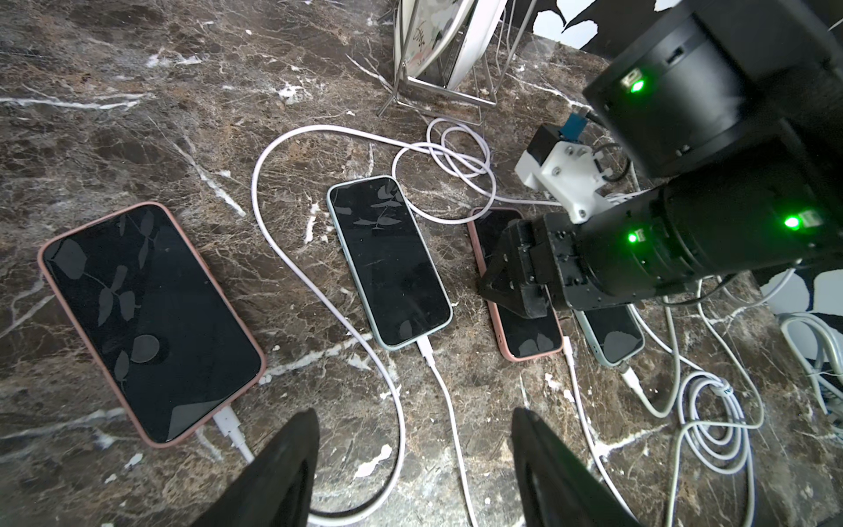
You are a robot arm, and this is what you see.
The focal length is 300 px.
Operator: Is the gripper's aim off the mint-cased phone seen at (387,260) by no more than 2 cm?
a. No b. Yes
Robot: a
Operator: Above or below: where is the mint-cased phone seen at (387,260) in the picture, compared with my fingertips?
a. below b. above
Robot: b
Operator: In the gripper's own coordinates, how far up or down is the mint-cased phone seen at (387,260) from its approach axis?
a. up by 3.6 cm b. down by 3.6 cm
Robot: b
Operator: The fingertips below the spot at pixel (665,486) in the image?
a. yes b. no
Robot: b
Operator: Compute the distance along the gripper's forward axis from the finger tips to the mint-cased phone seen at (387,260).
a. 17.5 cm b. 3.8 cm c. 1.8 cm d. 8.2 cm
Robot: a
